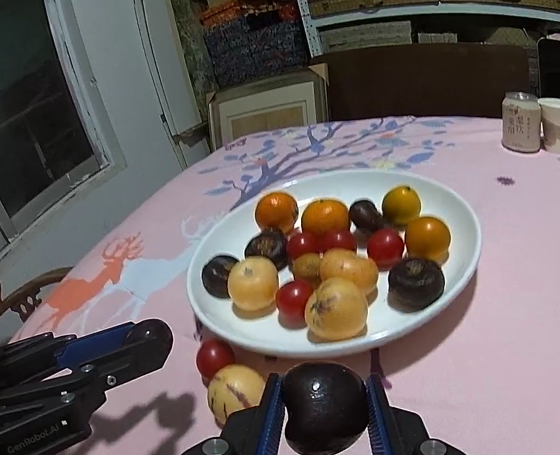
(1) Roughly how much farther back than the surface at column 114, row 210 is the surface at column 191, row 147?
a. 32.9 centimeters
b. 21.2 centimeters
Solution: a.
(2) Seen from the camera, which is farther off, the surface at column 389, row 308 or the surface at column 304, row 40?
a. the surface at column 389, row 308
b. the surface at column 304, row 40
Solution: b.
(3) what is distance between the surface at column 304, row 40 and the surface at column 191, row 147
a. 765.3 centimeters
b. 77.7 centimeters
c. 357.0 centimeters
d. 166.5 centimeters
Solution: b.
